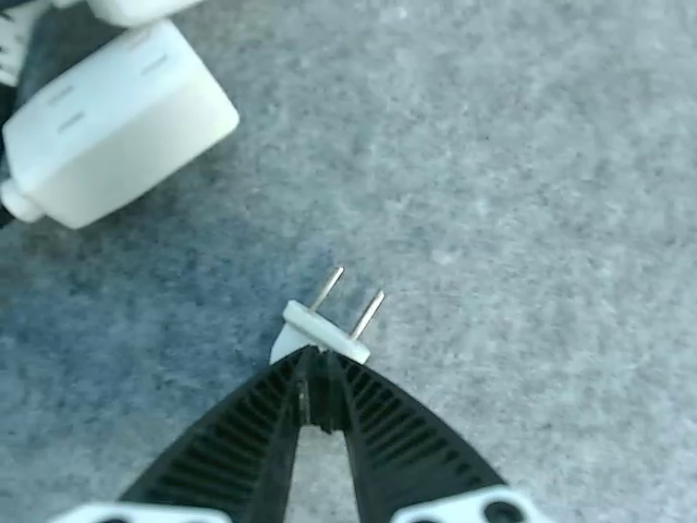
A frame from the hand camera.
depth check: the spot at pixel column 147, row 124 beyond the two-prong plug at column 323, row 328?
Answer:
no
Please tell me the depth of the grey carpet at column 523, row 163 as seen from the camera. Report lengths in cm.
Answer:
roughly 14.2 cm
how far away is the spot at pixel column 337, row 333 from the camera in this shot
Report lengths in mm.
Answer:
roughly 131 mm
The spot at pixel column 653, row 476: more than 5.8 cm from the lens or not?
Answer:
yes
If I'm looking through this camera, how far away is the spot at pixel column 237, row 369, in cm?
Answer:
roughly 13.4 cm
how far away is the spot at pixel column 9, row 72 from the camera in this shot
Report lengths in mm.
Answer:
roughly 107 mm
